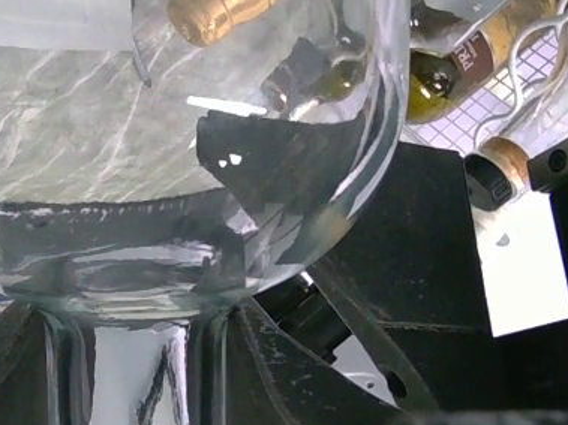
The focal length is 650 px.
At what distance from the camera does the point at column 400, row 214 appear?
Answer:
17.6 centimeters
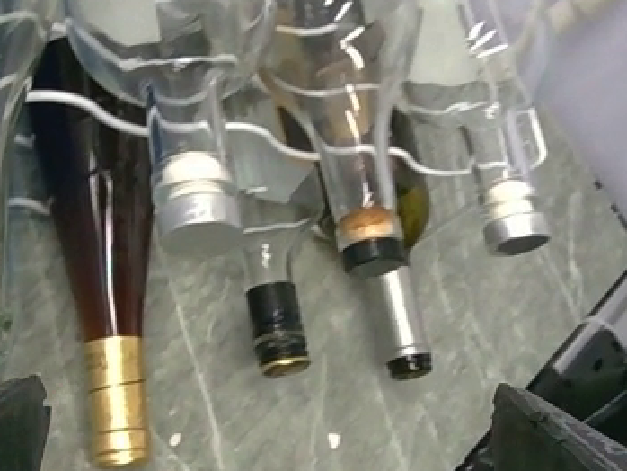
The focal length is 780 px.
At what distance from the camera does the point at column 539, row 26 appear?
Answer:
43.2 centimeters
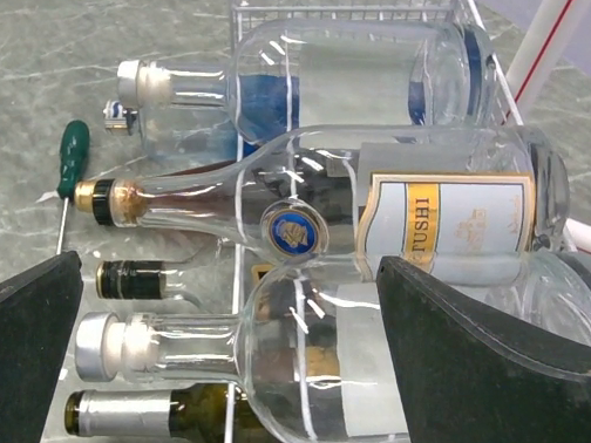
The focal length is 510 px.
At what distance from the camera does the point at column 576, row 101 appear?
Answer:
58.4 centimeters
